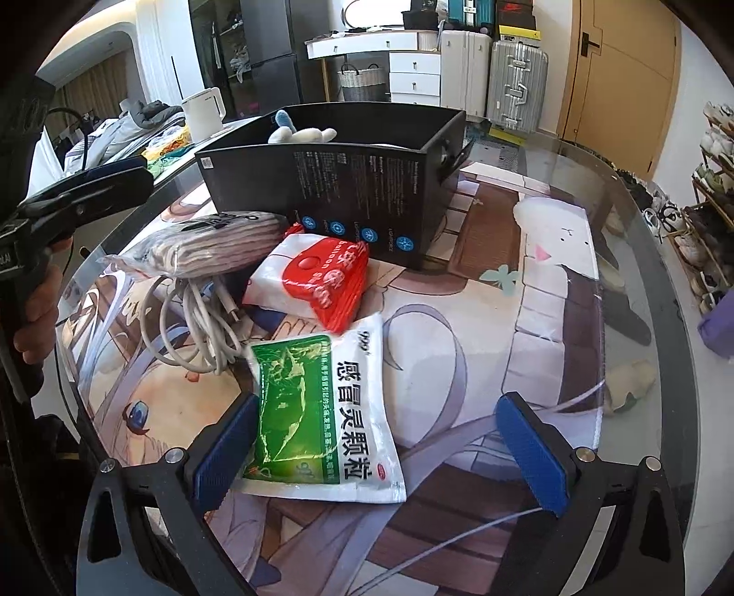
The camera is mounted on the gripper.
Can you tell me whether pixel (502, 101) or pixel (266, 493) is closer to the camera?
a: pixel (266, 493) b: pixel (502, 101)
a: pixel (266, 493)
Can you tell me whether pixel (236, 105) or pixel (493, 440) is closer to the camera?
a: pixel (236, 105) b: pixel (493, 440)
b: pixel (493, 440)
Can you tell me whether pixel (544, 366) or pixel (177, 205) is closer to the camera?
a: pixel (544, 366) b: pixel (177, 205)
a: pixel (544, 366)
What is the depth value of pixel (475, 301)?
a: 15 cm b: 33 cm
a: 15 cm
